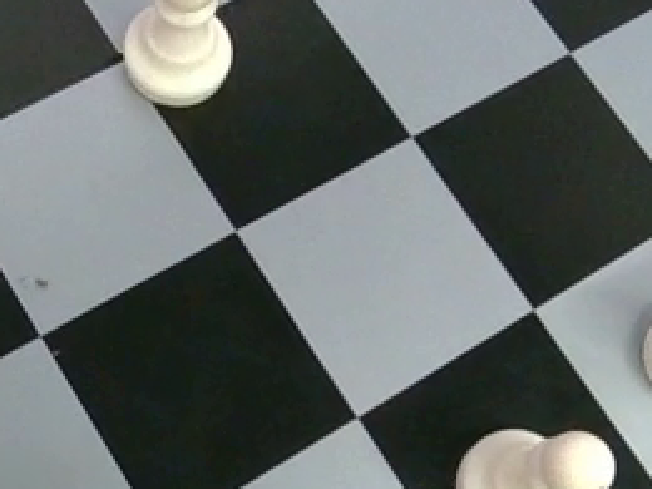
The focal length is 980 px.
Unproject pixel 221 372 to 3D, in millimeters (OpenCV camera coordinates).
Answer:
(-14, 17, 132)

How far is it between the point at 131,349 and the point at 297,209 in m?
0.032

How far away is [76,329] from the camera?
0.428 feet

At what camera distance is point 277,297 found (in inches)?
5.46

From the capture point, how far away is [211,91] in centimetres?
14.6

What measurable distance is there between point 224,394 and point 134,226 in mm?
27

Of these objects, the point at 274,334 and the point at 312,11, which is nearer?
the point at 274,334

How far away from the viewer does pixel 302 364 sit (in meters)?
0.135

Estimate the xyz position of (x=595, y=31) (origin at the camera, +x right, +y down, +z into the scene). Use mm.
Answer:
(42, -33, 169)

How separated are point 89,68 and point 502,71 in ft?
0.210

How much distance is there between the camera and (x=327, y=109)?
15.2cm

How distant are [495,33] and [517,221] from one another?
32 millimetres

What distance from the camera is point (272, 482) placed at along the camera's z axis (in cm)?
12.8

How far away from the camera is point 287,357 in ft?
0.444

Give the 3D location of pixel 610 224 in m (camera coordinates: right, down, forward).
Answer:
(0.042, -0.002, 0.155)

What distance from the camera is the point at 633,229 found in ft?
0.510

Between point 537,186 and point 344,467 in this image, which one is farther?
point 537,186

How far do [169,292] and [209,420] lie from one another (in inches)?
0.74

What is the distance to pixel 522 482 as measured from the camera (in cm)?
12.5

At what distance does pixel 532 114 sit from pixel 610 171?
15 millimetres

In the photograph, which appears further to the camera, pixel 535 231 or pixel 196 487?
pixel 535 231
